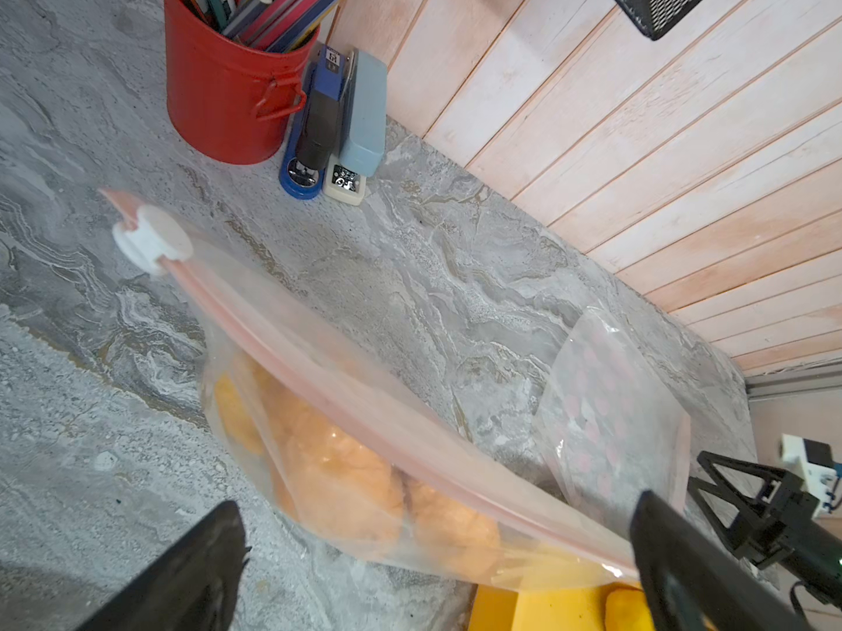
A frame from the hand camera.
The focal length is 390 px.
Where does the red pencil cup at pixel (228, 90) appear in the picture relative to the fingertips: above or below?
The red pencil cup at pixel (228, 90) appears above the fingertips in the picture.
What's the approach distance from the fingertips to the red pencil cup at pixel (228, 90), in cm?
22.9cm more.
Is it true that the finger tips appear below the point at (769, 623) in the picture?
No.
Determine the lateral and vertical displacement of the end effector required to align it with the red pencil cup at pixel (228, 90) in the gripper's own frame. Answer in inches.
It's 5.5in to the left and 3.2in up in the gripper's frame.
